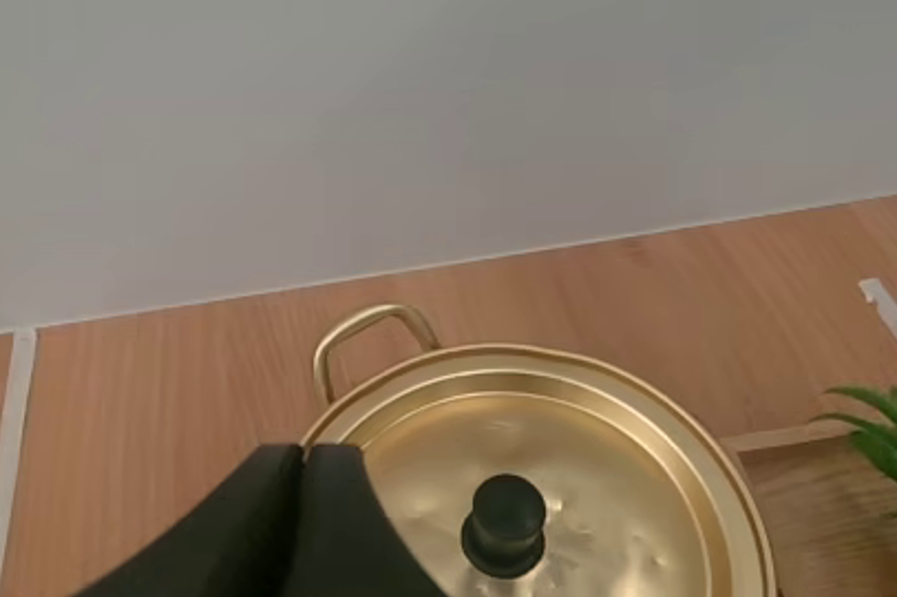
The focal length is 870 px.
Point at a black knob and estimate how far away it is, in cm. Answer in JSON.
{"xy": [509, 525], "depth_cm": 27.0}
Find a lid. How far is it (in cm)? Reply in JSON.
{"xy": [619, 469], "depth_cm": 31.2}
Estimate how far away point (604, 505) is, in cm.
30.1
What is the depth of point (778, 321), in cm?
44.2
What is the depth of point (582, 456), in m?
0.32
